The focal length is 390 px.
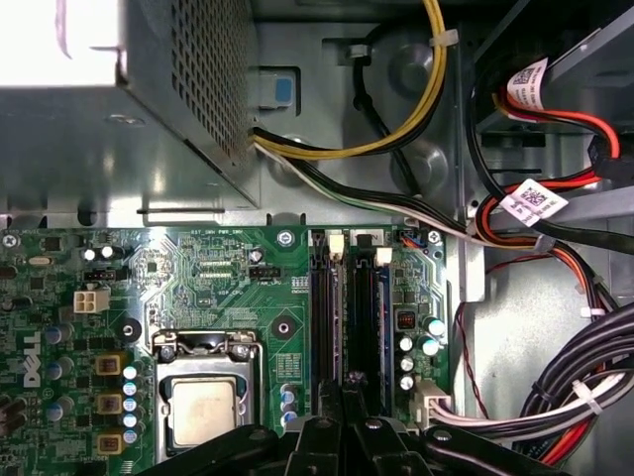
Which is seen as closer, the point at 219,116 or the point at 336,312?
the point at 219,116

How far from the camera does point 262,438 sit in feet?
0.310

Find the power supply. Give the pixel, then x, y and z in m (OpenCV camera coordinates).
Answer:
(129, 110), at (-0.028, -0.020, 0.059)

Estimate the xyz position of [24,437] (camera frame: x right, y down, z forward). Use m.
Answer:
(-0.140, 0.093, 0.186)

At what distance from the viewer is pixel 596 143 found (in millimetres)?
130

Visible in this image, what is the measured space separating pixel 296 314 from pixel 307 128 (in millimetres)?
96

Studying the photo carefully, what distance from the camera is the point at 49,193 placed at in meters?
0.140

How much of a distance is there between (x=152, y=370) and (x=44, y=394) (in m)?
0.054

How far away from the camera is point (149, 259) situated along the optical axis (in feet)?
0.624

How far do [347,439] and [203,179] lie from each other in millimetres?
83

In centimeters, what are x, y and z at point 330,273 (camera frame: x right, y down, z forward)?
(0.7, 1.4, 18.8)

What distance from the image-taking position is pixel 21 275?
18.8 cm

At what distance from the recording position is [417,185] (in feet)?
0.667

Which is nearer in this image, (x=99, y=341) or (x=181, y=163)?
(x=181, y=163)

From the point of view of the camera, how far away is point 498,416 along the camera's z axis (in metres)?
0.209

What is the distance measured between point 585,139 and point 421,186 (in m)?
0.090

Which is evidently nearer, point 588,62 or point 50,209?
point 588,62

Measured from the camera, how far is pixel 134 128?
0.222ft
